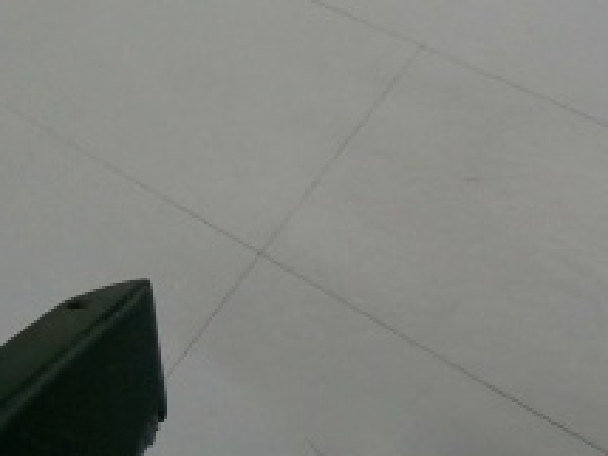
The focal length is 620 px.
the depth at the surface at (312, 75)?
approximately 21.7 centimetres
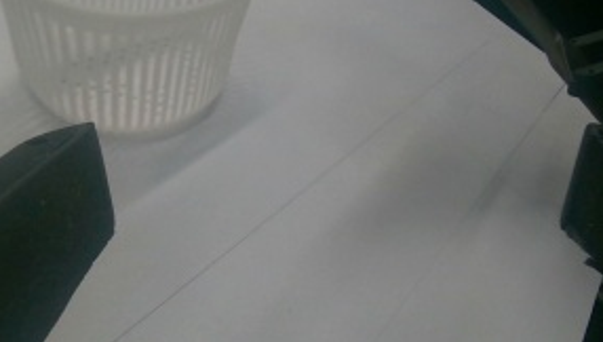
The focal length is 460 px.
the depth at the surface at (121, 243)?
approximately 23.7 centimetres
